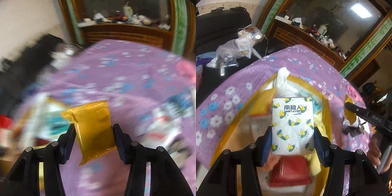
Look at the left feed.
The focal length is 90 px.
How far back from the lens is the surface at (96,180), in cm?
Roughly 12.2 centimetres.
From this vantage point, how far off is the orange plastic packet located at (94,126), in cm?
Roughly 10.7 centimetres.
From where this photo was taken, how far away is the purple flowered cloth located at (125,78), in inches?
Roughly 11.0 inches.
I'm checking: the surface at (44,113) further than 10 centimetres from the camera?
Yes.
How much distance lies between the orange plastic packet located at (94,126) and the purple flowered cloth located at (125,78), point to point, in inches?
Roughly 8.6 inches.
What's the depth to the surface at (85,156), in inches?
Roughly 3.7 inches.
